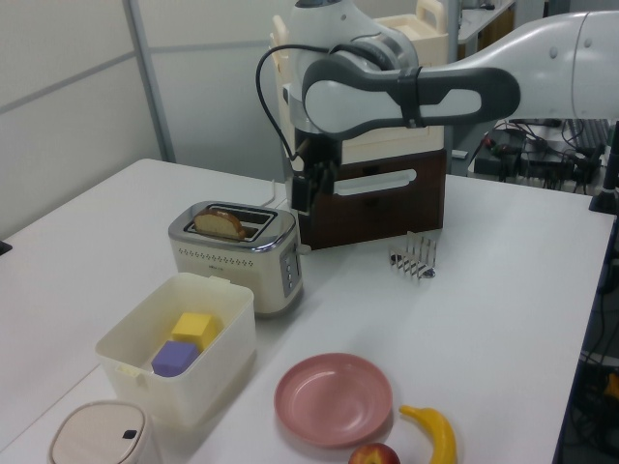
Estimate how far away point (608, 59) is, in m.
0.569
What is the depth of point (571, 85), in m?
0.595
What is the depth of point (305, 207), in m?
0.907
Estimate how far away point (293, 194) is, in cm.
90.4
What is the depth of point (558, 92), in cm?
61.1
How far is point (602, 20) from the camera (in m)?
0.583
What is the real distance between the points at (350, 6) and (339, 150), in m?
0.218
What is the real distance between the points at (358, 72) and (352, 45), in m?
0.071
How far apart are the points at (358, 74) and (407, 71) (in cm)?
5.6
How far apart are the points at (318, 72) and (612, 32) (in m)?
0.310
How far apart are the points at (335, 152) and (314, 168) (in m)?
0.040
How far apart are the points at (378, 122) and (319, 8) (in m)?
0.178
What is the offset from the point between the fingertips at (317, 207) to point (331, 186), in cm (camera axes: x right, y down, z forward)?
2.4, -3.7, 1.7
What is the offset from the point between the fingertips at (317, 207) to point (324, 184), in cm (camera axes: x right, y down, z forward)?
1.2, -4.1, 2.1
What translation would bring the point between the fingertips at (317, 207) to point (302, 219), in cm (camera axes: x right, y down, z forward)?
-2.6, 2.2, -4.6
